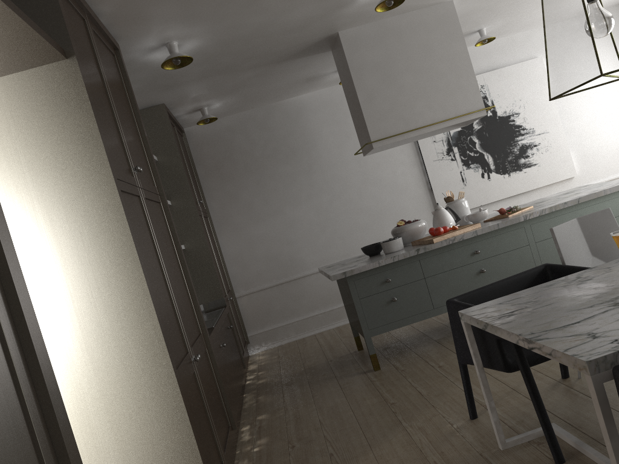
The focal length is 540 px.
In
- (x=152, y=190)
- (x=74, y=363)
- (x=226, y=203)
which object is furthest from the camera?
(x=226, y=203)

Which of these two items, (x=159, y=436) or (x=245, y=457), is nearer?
(x=159, y=436)

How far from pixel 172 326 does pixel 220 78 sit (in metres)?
2.44

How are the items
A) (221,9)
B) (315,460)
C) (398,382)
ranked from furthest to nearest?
1. (398,382)
2. (221,9)
3. (315,460)

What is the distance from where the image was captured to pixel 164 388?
1.98 meters

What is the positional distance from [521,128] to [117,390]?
4983mm

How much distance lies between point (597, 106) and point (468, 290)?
3346 millimetres

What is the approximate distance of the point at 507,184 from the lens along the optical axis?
562cm

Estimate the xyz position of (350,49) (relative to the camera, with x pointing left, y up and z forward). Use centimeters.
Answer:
(-30, 133, 392)

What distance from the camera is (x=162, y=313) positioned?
2.21 meters

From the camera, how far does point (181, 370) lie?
7.21 feet

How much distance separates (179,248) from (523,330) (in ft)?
6.30

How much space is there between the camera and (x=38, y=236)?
6.41 ft

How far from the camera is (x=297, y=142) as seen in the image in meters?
5.48

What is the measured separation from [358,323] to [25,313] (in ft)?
9.50

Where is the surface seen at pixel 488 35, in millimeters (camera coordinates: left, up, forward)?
(-1674, 1838, 5023)

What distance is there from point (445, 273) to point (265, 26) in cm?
202

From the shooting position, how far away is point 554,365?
2825mm

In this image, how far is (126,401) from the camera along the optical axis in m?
1.97

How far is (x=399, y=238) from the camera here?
3.80 m

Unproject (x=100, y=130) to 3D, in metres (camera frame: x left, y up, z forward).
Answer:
(0.78, 0.38, 2.00)

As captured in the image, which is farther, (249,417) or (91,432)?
(249,417)

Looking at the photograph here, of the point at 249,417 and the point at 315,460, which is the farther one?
the point at 249,417
